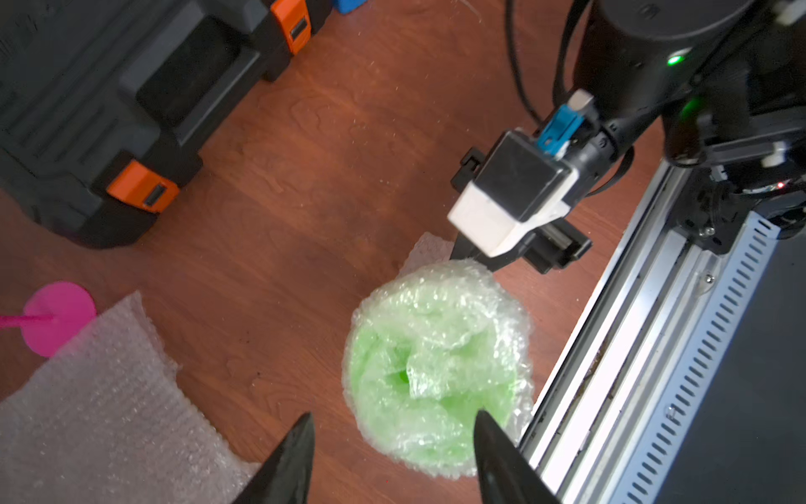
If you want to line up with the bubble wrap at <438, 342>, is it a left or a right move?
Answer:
right
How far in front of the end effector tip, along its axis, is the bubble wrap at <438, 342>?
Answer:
1.8 in
